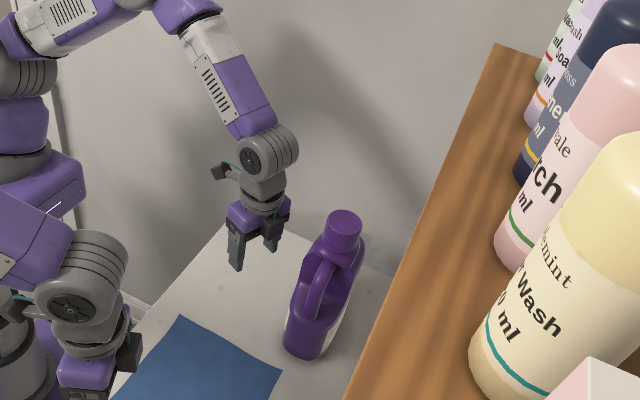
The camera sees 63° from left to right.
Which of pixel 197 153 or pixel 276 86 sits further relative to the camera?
pixel 197 153

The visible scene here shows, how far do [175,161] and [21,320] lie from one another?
2.622 ft

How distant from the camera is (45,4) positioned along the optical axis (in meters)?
0.764

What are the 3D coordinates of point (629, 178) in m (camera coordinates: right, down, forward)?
(0.134, -0.009, 0.225)

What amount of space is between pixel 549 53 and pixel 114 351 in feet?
2.061

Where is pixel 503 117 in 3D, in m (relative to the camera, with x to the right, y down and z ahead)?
(0.213, -0.096, 0.602)

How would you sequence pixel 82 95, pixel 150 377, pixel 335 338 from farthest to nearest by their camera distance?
1. pixel 82 95
2. pixel 335 338
3. pixel 150 377

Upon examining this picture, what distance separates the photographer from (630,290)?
0.239m

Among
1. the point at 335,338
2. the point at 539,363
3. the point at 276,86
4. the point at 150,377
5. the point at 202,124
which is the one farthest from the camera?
the point at 202,124

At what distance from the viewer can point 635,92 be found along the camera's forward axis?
1.001ft

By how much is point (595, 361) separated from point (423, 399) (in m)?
0.161

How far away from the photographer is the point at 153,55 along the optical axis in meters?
1.141

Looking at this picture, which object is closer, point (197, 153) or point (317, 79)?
point (317, 79)

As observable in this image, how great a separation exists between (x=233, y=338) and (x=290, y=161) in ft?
1.251

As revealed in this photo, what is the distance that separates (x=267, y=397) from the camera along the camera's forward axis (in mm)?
878

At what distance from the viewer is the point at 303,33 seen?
966 mm

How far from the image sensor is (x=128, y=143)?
134.6cm

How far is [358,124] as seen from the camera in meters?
1.033

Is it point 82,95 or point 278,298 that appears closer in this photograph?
point 278,298

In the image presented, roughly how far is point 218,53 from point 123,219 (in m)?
0.997

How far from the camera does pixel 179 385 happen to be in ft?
2.841

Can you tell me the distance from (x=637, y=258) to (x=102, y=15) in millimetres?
739

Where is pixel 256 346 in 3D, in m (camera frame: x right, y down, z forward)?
(-0.116, 0.266, 0.946)
